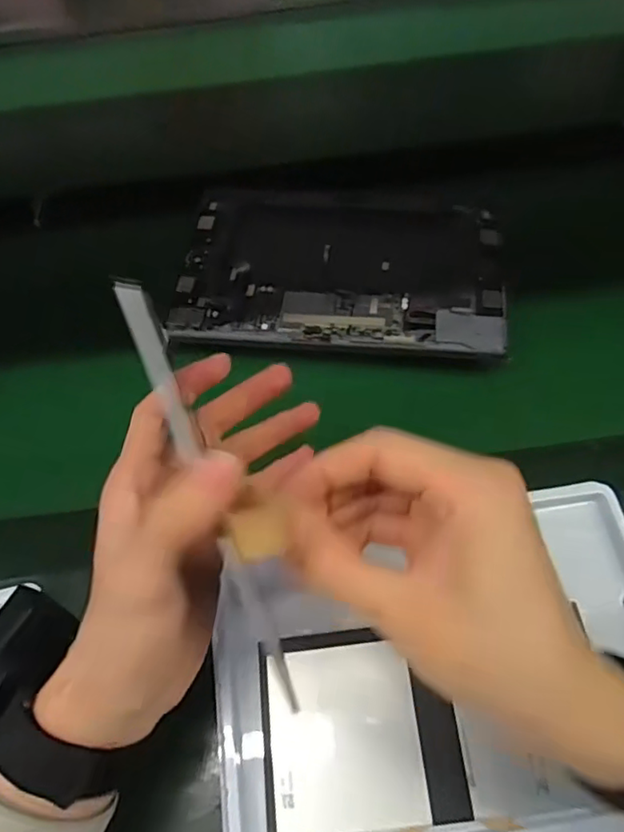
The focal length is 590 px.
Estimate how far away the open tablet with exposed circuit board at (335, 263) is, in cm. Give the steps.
Edges: (179, 272), (506, 292)
True size ≈ 26.0 cm
Apparent size = √((506 − 179)² + (292 − 272)²) = 328 px
Distance from the camera = focal length × true size / apparent size = 590 × 26.0 / 328 = 46.8 cm
